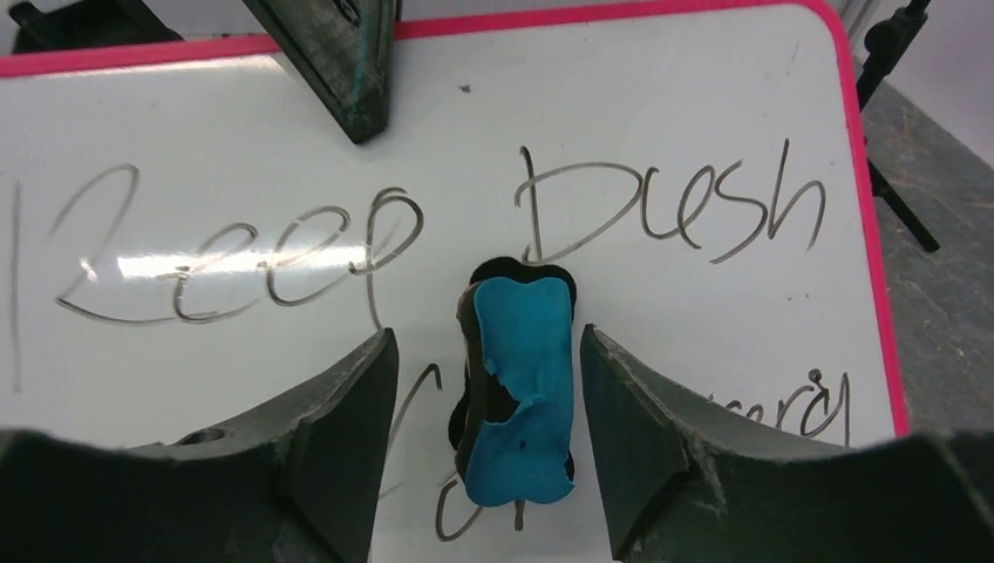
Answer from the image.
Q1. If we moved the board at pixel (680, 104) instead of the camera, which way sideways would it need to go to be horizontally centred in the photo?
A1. left

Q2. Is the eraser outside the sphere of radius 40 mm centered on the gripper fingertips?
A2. no

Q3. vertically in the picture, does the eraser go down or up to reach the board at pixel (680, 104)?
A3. up

